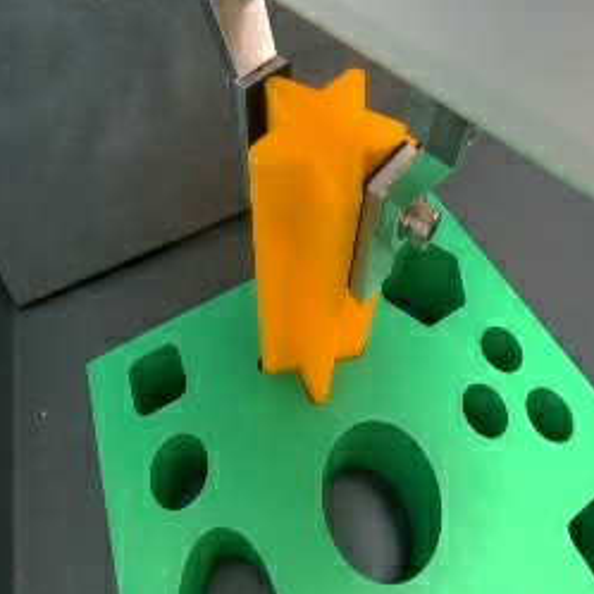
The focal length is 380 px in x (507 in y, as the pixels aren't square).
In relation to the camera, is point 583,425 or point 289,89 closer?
point 289,89

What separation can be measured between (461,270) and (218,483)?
162mm

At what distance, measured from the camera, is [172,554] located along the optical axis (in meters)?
0.148

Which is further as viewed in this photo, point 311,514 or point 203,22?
point 203,22

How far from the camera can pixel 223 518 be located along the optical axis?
6.11 inches

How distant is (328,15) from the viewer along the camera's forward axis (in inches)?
3.46

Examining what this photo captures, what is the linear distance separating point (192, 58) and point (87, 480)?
0.230m

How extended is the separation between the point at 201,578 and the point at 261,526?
3.9 centimetres

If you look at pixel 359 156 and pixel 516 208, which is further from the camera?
pixel 516 208

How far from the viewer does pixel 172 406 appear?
7.07 inches

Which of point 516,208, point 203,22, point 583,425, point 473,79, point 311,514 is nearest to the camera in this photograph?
point 473,79

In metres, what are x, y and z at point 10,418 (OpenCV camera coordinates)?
(-0.176, 0.056, 0.223)

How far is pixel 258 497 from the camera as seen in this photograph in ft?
0.525

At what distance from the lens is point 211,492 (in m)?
0.160

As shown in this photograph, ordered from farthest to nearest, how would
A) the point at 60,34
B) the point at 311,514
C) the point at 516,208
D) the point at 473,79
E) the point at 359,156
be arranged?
the point at 516,208, the point at 60,34, the point at 311,514, the point at 359,156, the point at 473,79

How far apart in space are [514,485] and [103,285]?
27.5 centimetres

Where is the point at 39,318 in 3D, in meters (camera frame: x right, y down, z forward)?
(-0.185, 0.012, 0.262)

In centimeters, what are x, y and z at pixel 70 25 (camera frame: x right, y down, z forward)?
(-15.6, -14.1, 25.2)

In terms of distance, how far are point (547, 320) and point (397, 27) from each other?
25.3 centimetres

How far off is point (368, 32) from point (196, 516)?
0.147 meters

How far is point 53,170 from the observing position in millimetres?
258

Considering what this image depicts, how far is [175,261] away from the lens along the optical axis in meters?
0.289

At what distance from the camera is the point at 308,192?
123 millimetres
